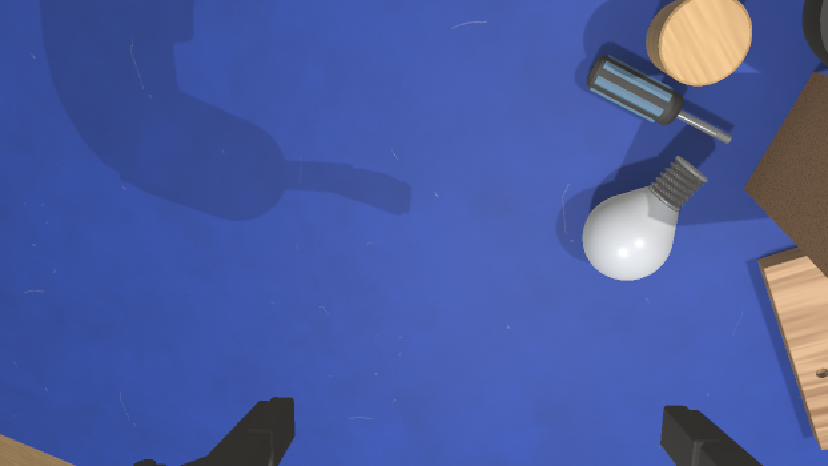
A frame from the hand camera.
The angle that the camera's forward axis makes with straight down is 24°.
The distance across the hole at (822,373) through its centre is 0.3 inches.
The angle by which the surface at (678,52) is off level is 0°.
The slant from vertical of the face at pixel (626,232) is 64°.
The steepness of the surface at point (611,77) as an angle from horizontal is 7°.
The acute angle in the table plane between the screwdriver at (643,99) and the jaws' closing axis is 24°.
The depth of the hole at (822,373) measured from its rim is 0.2 inches.
